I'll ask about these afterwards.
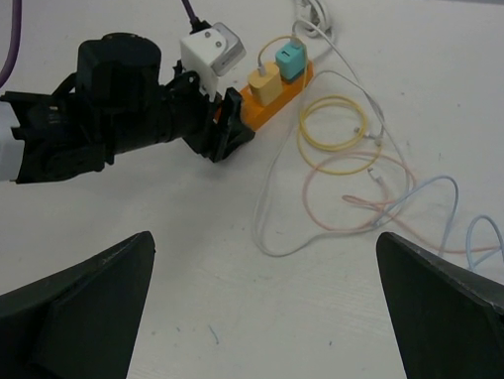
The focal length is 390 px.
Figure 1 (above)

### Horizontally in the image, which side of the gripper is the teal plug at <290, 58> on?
right

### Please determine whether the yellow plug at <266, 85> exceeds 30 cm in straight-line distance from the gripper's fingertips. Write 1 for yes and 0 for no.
1

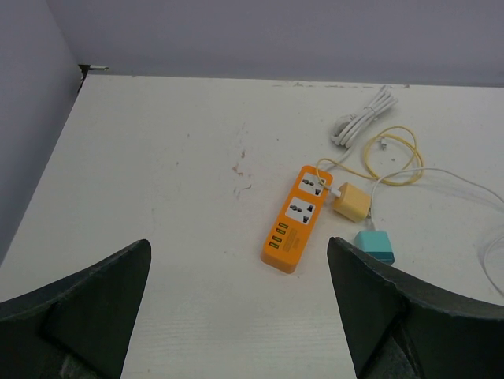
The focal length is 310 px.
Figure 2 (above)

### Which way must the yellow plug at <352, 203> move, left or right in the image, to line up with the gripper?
left

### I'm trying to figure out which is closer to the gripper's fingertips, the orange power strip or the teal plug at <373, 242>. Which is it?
the orange power strip

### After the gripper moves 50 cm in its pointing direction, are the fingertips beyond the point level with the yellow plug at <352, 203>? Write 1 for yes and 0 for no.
1

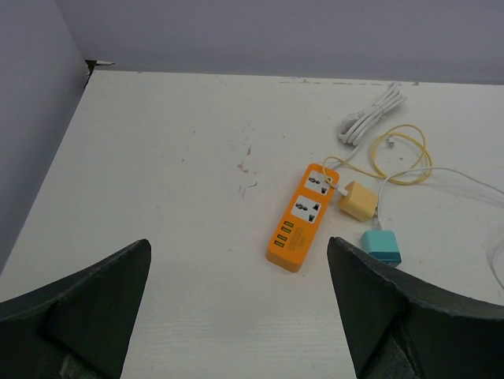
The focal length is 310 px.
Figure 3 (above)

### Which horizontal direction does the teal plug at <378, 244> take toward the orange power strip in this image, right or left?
left

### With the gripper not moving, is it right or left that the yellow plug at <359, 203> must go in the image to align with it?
left

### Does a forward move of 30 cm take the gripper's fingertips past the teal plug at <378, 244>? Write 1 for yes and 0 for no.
1

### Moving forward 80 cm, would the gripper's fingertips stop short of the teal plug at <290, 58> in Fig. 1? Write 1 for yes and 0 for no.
0

